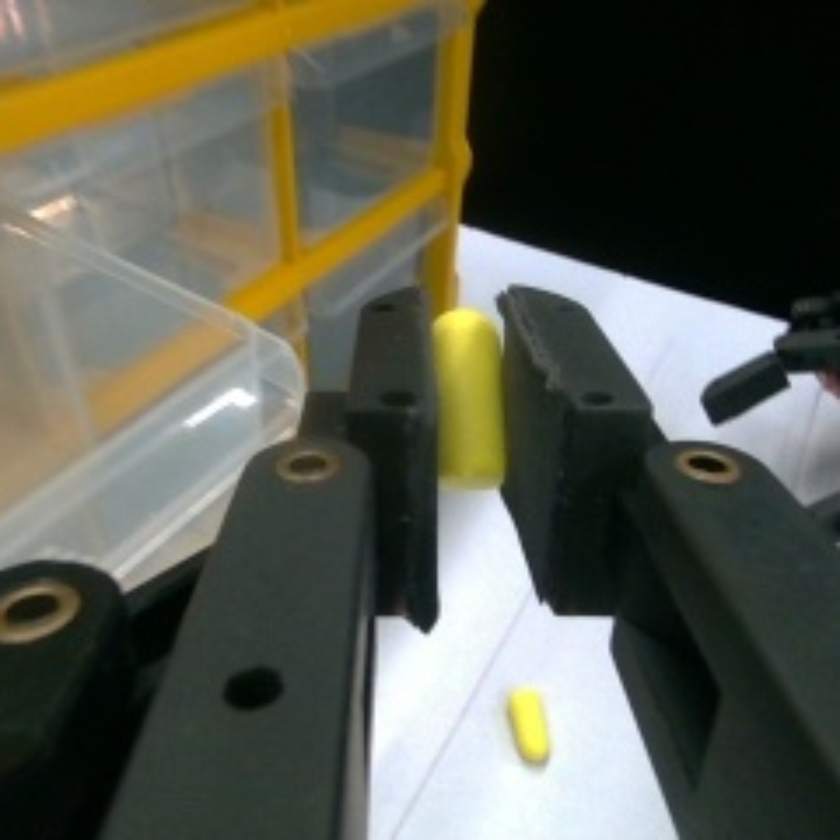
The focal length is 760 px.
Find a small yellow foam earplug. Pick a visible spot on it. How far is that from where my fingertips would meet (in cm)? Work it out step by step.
Where the fingertips would meet: at (446, 387), depth ≈ 10.8 cm
Small yellow foam earplug: at (470, 400), depth ≈ 10.2 cm
Forward = object depth - fingertip depth = 10.2 - 10.8 = -0.6 cm
Right of the fingertips ≈ 0.3 cm
Down from the fingertips ≈ 0.2 cm
Straight-line distance = sqrt(forward^2 + right^2 + down^2) = sqrt((-0.6)^2 + 0.3^2 + 0.2^2) = 0.7 cm
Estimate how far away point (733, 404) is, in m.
0.37
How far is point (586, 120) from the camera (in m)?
1.18
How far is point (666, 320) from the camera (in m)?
0.51
